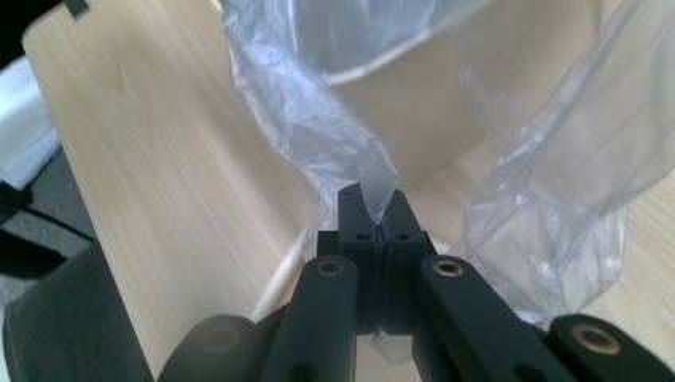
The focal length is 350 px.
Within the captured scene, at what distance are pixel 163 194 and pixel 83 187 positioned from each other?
0.079 meters

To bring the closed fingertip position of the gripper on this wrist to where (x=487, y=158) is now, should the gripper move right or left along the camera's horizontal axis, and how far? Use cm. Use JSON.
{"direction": "right", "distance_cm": 9.1}

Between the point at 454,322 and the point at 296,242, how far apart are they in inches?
7.19

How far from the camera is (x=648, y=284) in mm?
188

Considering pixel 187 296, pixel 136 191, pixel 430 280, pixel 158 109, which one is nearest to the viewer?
pixel 430 280

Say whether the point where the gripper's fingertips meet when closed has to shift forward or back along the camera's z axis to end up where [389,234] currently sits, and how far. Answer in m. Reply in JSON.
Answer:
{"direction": "back", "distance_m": 0.028}

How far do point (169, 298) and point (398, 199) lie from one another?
0.201 metres

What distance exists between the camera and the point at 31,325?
0.328 meters

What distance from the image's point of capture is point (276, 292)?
0.225 metres

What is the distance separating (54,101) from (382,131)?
338 millimetres

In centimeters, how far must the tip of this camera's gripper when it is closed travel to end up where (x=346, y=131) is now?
2.9

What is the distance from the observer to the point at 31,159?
115.9cm

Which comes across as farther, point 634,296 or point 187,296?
point 187,296

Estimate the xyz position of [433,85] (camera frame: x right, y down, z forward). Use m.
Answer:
(0.044, -0.048, 0.156)

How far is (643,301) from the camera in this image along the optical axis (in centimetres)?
18.5

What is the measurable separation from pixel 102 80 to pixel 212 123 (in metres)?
0.137

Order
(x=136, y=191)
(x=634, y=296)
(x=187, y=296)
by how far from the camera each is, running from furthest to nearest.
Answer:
(x=136, y=191) → (x=187, y=296) → (x=634, y=296)

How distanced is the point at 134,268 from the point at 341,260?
23.4 cm

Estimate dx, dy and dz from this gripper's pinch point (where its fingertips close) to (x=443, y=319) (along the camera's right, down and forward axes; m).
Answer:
(0.010, 0.014, -0.051)

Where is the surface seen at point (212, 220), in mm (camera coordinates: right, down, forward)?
(-90, 21, 251)

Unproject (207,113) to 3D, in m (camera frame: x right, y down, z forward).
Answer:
(-0.106, -0.065, 0.285)

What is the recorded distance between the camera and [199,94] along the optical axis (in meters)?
0.294

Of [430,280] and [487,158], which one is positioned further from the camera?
[487,158]

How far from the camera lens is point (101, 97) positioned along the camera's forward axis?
31.7 cm

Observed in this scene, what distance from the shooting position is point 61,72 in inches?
13.37

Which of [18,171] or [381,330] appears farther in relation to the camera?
[18,171]

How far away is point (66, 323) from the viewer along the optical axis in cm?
32.2
